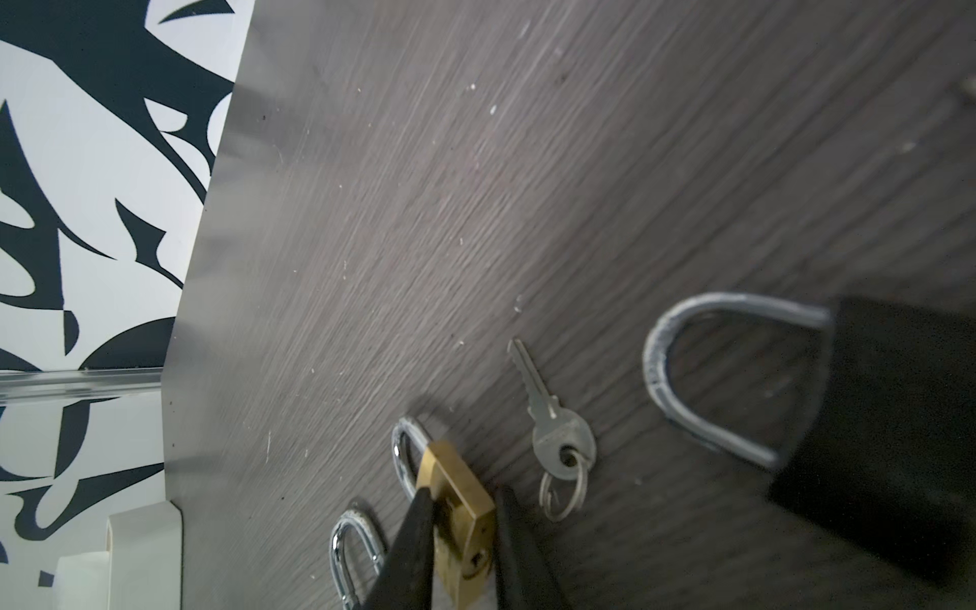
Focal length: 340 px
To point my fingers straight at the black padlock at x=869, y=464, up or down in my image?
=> Up
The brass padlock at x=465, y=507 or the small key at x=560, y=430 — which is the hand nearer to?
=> The brass padlock
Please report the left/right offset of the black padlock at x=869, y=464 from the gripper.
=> 0.054 meters to the right
